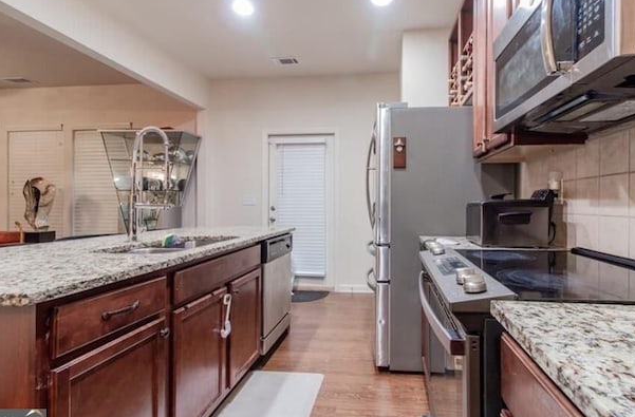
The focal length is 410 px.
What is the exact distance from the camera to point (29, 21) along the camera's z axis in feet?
8.87

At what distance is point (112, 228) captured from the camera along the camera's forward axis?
5.60 meters

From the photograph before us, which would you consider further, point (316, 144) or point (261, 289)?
point (316, 144)

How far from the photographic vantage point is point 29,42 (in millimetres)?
4019

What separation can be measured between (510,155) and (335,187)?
3.02 m

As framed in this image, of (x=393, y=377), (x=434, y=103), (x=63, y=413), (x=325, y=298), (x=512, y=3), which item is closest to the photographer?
(x=63, y=413)

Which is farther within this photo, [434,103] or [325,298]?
[325,298]

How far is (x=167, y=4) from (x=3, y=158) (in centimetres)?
400

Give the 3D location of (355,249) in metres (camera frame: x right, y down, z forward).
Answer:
(0.47, 0.51, 5.13)

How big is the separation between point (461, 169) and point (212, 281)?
5.33 ft

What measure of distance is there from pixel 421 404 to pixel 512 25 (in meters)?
1.86

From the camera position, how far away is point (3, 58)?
176 inches

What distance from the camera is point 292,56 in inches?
178

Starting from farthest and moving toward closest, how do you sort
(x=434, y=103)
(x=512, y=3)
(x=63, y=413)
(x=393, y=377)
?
(x=434, y=103) > (x=393, y=377) > (x=512, y=3) > (x=63, y=413)

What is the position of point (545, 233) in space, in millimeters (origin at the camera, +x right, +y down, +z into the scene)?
(1102, 123, 1986)

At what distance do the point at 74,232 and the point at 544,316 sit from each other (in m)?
6.13

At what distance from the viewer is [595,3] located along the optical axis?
933 mm

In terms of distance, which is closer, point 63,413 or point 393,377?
point 63,413

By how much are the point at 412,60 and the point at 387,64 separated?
988mm

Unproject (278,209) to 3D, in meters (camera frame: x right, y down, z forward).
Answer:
(-0.50, 0.01, 5.33)

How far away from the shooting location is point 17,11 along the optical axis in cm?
256

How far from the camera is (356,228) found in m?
5.12

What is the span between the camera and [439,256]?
1732 millimetres
